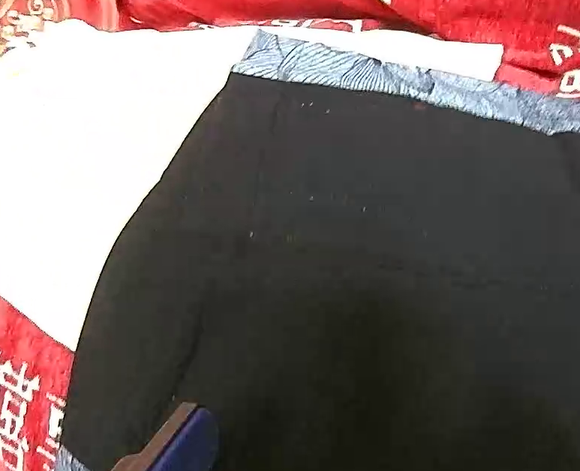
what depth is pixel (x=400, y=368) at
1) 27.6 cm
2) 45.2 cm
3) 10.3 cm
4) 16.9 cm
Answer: 4
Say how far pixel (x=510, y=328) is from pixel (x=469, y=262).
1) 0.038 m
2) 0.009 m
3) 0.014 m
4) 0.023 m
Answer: 1
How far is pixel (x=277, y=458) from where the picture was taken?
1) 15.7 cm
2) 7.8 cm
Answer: 1
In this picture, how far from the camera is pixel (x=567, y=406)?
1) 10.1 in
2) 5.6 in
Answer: 2
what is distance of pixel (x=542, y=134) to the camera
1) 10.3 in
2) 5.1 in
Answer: 1
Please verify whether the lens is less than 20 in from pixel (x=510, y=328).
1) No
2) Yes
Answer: 2
